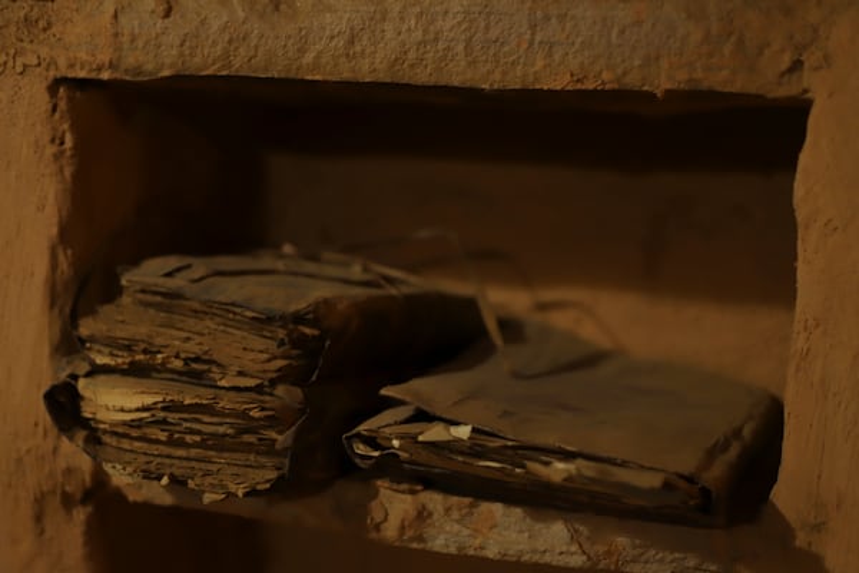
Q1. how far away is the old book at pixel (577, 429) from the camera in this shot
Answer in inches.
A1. 29.9

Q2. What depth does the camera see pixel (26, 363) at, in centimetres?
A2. 86.5

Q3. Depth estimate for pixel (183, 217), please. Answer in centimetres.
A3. 96.2

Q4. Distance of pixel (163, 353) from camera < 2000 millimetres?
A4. Yep

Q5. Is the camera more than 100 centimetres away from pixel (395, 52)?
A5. Nope

